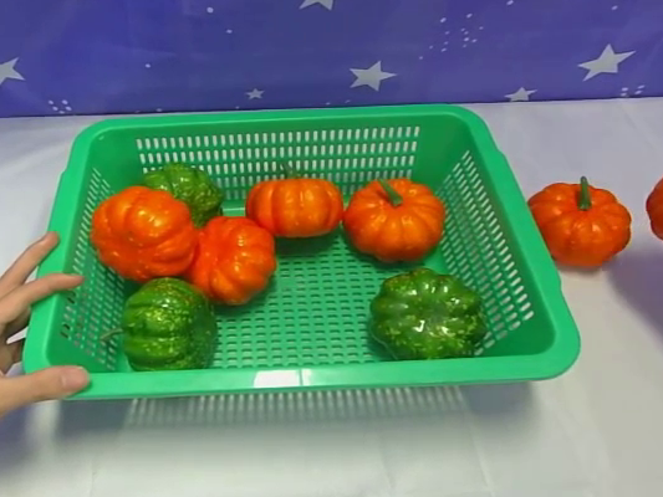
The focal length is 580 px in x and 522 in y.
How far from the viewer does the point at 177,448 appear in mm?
427

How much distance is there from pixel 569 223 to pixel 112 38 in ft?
1.519

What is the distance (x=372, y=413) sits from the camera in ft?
1.506

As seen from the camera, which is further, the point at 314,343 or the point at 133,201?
the point at 314,343

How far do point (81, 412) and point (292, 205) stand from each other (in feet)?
0.789

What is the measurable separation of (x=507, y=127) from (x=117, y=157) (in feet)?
1.381

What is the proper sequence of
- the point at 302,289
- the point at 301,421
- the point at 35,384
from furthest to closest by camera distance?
the point at 302,289, the point at 301,421, the point at 35,384

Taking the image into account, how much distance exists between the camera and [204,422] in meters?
0.439

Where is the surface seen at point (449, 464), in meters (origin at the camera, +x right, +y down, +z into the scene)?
(0.080, 0.166, 0.441)

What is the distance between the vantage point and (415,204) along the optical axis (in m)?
0.504

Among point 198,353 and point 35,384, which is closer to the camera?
point 35,384

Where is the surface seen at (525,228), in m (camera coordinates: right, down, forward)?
(0.135, -0.017, 0.439)

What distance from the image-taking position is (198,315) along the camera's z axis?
1.364ft

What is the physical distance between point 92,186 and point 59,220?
0.062m

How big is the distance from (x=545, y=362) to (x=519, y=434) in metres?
0.110

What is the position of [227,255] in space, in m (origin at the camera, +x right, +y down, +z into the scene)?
(-0.082, 0.006, 0.453)

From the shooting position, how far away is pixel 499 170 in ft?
1.542

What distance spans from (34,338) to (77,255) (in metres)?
0.083

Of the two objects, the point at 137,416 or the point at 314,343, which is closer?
the point at 137,416

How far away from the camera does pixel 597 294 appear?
1.771 ft

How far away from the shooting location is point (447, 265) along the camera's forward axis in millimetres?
517

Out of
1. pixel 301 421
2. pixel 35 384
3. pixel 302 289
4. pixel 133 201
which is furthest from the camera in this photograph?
pixel 302 289

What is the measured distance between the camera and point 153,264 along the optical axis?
1.368 feet
